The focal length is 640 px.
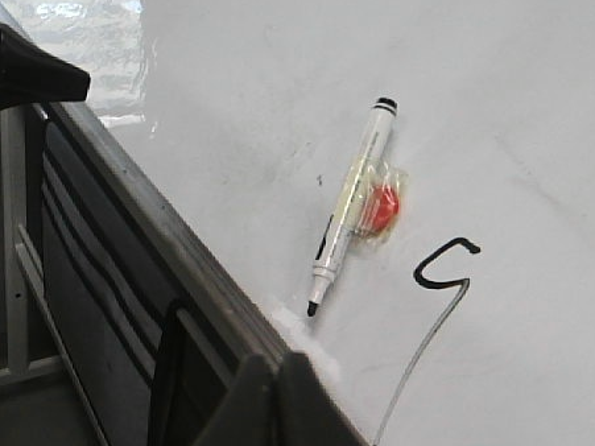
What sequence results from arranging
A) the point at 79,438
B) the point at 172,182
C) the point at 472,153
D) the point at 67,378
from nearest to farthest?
the point at 472,153
the point at 172,182
the point at 79,438
the point at 67,378

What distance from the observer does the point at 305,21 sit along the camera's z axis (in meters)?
0.495

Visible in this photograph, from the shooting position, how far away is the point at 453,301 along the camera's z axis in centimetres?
33.2

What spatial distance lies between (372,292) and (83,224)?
464mm

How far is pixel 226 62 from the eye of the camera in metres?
0.525

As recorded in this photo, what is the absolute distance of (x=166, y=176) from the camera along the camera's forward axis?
1.604 ft

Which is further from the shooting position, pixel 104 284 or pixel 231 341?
pixel 104 284

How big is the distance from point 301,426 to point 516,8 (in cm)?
37.2

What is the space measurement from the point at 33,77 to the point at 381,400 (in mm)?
334

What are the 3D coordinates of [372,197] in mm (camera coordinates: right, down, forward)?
(43, -15, 374)

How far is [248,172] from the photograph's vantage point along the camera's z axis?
449mm

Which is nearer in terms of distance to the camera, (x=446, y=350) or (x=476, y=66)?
(x=446, y=350)

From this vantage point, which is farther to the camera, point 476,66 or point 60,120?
point 60,120

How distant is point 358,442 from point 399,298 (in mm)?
273

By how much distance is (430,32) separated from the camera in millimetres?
423

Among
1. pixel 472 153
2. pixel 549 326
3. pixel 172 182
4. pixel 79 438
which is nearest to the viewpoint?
pixel 549 326

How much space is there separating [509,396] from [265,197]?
0.201 m

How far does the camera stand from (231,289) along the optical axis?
402 mm

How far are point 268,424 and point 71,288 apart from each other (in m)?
0.788

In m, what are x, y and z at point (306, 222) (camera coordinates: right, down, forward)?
(0.006, 0.000, 0.403)

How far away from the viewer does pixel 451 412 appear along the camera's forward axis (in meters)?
0.306

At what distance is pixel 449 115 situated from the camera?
0.387m

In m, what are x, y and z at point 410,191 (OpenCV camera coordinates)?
(0.066, -0.018, 0.377)
